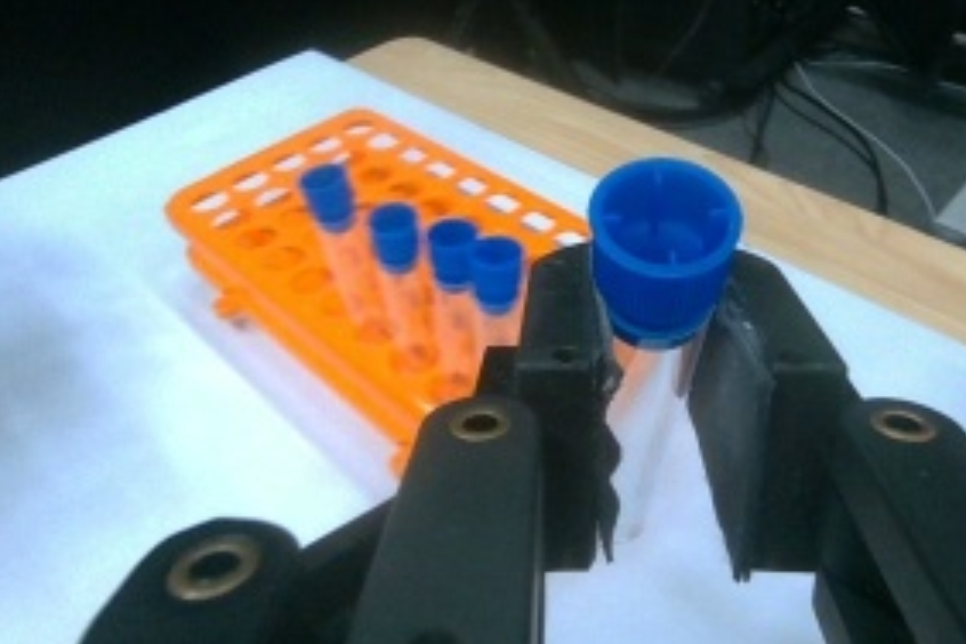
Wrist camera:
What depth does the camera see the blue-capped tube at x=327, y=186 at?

Approx. 9.3 in.

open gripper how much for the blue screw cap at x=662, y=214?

Approx. 0.5 in.

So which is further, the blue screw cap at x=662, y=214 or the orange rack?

The orange rack.

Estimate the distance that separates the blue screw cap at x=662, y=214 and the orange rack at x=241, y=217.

Approx. 12.7 in.

